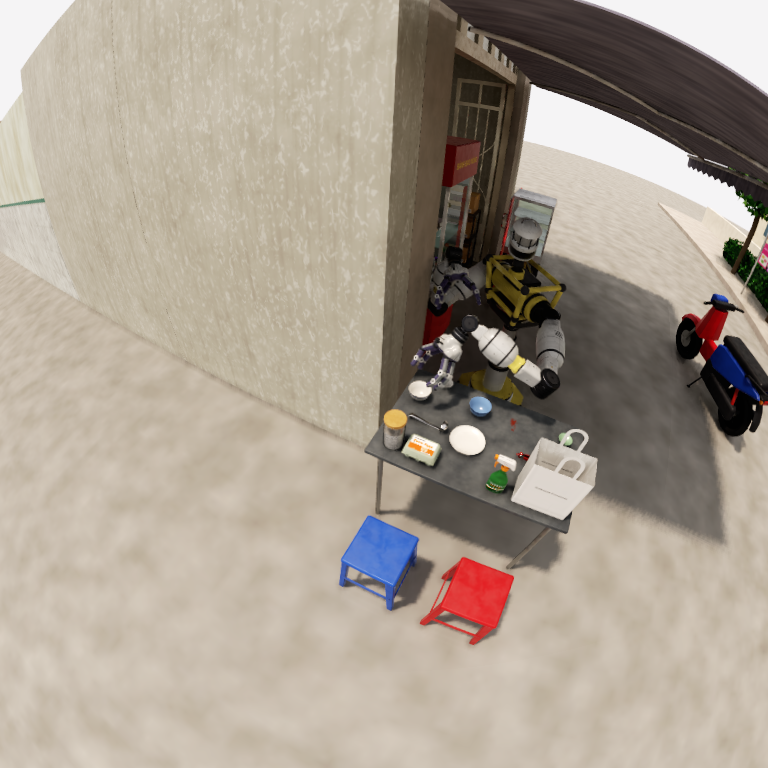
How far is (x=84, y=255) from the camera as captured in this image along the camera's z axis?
3.011 metres

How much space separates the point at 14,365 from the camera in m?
2.974

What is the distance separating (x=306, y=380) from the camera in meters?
2.349

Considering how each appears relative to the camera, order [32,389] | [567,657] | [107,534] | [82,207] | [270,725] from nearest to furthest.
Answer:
[270,725] → [567,657] → [107,534] → [82,207] → [32,389]

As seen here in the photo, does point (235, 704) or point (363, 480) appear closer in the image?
point (235, 704)

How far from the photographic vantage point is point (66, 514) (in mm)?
1882

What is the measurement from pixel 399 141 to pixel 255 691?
2.633 m

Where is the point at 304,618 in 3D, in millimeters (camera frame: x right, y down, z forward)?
(-433, 1277, 1683)

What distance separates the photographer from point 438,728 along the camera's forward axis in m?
1.255

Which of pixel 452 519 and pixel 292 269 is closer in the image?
pixel 292 269

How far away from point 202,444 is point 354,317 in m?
1.578

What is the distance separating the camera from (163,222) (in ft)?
6.642

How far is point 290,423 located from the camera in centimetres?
266.4

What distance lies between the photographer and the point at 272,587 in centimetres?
179.5

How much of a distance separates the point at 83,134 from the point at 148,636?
3725mm

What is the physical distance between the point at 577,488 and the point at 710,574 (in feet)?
6.655

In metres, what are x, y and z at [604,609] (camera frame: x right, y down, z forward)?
(1.358, 1.388, 1.671)

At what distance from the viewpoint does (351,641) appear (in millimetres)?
1608

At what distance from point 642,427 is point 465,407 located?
6.963ft

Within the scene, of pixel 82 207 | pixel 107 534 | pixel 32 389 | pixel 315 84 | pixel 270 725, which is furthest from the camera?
pixel 32 389

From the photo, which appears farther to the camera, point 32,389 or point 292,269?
point 32,389

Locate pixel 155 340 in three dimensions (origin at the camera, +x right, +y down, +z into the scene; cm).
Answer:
(-233.1, -44.4, 322.4)

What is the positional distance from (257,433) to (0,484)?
2.652 m
